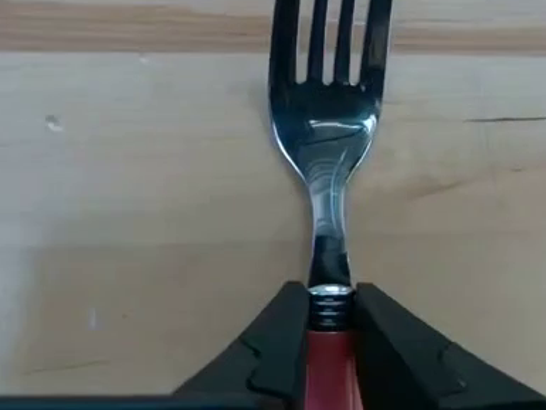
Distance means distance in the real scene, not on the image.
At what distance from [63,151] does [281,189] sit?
0.044 m

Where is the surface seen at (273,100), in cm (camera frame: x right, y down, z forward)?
(0.0, -2.0, 8.9)

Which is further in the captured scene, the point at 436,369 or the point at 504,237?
the point at 504,237

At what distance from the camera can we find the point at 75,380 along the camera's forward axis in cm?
9.4

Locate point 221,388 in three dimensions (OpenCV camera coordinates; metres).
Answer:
(-0.007, 0.024, 0.059)

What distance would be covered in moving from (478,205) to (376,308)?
1.28 inches

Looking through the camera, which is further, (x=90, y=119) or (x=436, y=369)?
(x=90, y=119)

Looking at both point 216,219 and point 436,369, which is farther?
point 216,219

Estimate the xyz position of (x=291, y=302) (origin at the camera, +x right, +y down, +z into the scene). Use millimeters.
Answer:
(4, 19, 90)

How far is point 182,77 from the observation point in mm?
93

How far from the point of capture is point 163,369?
0.095 m

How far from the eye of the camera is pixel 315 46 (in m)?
0.089

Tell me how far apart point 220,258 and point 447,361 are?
0.157ft

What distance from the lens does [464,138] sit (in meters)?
0.096

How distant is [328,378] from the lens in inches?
3.53

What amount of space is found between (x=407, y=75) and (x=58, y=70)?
6.9cm

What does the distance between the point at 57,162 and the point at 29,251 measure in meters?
0.019

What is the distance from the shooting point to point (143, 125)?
0.305ft

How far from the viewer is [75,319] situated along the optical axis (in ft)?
0.308

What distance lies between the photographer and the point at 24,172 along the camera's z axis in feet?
0.303

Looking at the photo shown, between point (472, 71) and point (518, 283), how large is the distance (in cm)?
4.7
